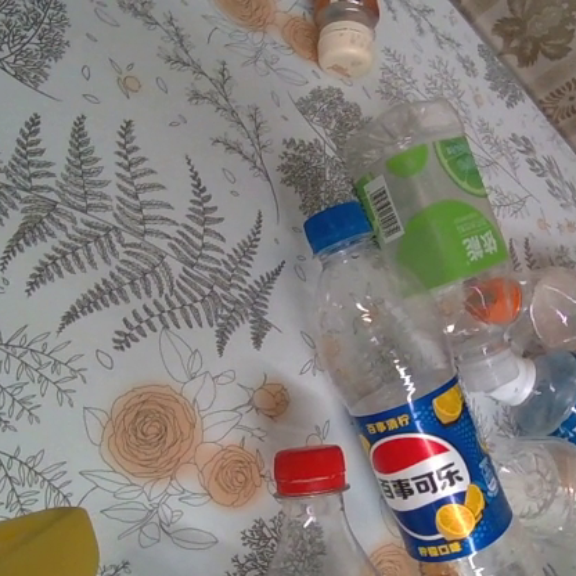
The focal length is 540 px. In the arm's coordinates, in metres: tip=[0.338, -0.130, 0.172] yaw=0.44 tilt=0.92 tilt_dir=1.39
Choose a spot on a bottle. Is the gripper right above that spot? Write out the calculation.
Bottle: pixel (380, 326)
Going straight down, the gripper lands at: (122, 499)
Offset right in the image ≈ 0.091 m
Offset up in the image ≈ 0.074 m
Image right, in the arm's axes = (cos(yaw), sin(yaw)) = (cos(0.44), sin(0.44)) = (0.905, 0.426)
Image up, in the arm's axes = (-sin(yaw), cos(yaw)) = (-0.426, 0.905)
Move = offset right * image right + offset up * image up = 0.091 * (0.905, 0.426) + 0.074 * (-0.426, 0.905) = (0.051, 0.106) m
New position = tip + move = (0.338, -0.130) + (0.051, 0.106) = (0.389, -0.024) m
Distance to move = sqrt(0.051^2 + 0.106^2) = 0.118 m
Lined up (within 0.02 m)? 0.118 >= 0.02, so no
